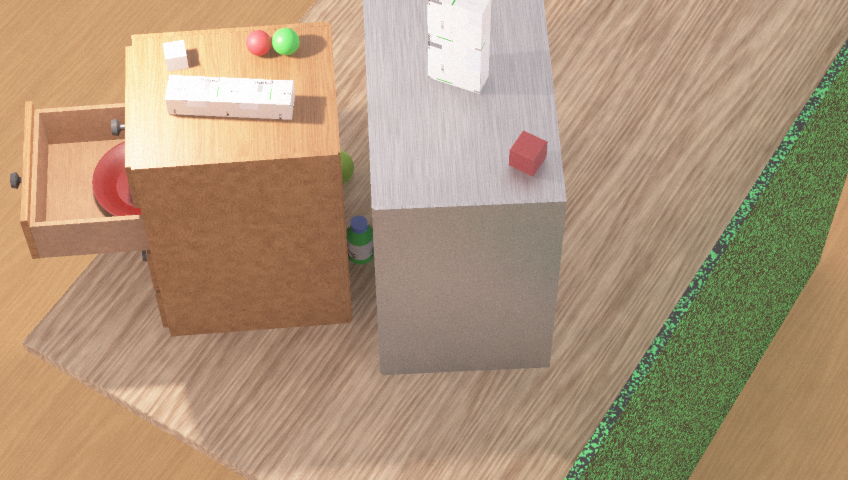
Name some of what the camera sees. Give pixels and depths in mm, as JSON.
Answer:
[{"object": "box", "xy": [230, 97], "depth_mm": 2807}, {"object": "cube", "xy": [528, 153], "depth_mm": 2738}]

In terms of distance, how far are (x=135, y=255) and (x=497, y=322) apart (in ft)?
2.284

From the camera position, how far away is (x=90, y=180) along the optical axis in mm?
3066

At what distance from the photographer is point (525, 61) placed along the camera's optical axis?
9.476 ft

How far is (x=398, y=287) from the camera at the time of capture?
291.8cm

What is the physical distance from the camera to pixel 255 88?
9.240 feet

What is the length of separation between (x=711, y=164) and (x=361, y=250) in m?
0.675

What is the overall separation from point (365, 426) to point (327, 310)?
21.6 cm

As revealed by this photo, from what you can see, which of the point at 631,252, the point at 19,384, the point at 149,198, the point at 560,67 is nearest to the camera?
the point at 149,198

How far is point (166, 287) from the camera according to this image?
3.063 m

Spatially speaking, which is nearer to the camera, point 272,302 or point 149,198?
point 149,198

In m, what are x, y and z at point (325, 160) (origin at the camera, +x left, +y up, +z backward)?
(0.150, 0.121, -2.804)

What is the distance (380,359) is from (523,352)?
24.2cm

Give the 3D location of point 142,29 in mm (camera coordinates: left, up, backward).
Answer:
(729, 545, -4777)

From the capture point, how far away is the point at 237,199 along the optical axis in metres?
2.869

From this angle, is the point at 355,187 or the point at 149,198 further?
the point at 355,187

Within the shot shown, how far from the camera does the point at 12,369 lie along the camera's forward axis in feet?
13.851

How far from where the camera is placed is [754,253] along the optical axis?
11.101ft
